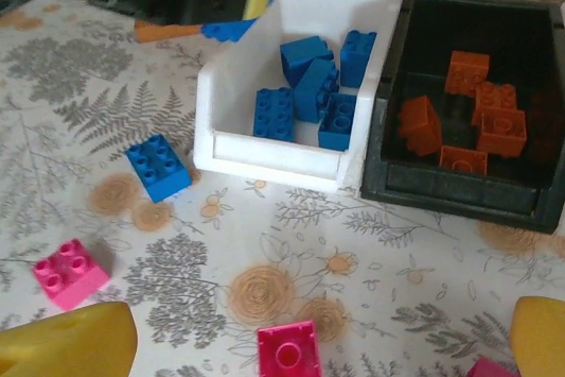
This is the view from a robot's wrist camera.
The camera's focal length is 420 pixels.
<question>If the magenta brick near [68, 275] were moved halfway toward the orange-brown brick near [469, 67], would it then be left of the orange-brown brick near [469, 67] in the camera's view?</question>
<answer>Yes</answer>
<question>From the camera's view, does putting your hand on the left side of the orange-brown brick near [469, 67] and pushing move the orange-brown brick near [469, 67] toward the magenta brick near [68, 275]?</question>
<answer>No</answer>
